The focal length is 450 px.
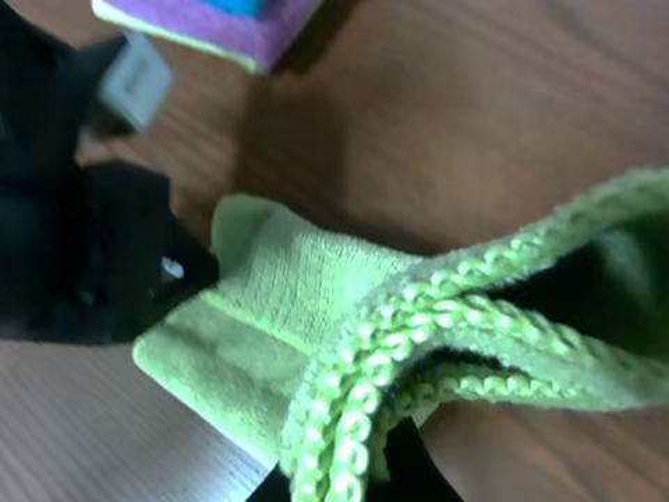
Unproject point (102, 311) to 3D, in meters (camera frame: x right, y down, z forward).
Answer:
(-0.075, 0.020, 0.150)

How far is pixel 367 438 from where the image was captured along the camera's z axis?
6.6cm

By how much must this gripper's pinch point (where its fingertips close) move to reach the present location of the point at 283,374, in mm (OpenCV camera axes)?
(-28, 25, 126)

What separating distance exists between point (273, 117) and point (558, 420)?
0.232 metres

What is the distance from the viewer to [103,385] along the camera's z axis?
0.871ft

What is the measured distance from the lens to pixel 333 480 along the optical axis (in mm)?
57

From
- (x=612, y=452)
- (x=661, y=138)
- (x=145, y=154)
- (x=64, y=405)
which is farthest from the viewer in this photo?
(x=145, y=154)

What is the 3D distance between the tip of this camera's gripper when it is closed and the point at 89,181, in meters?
0.123

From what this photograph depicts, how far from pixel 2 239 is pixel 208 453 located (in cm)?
15.6

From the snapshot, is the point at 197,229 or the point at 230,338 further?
the point at 197,229

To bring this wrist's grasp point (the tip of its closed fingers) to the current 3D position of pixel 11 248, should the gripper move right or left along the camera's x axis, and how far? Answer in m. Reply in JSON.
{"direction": "left", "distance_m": 0.102}

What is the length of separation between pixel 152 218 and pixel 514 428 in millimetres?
187

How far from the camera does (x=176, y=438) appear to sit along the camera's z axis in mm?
248

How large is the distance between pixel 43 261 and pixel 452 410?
0.604ft

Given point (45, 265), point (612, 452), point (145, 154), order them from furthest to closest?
point (145, 154) → point (612, 452) → point (45, 265)

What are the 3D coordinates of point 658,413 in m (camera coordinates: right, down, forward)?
(0.149, 0.075, 0.201)

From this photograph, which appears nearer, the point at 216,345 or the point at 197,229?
the point at 216,345

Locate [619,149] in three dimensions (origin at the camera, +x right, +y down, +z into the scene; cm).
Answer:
(15.3, -5.4, 23.4)

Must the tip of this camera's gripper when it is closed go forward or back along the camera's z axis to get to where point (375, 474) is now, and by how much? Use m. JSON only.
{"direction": "back", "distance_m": 0.037}

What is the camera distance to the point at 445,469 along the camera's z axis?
0.707 ft

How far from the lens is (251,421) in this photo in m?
0.217

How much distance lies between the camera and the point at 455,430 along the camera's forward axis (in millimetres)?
219

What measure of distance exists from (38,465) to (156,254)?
0.606 ft

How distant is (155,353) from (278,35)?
19.0 cm

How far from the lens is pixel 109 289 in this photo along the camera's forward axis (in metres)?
0.150

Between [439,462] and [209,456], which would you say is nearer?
[439,462]

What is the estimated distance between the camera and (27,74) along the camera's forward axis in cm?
15.4
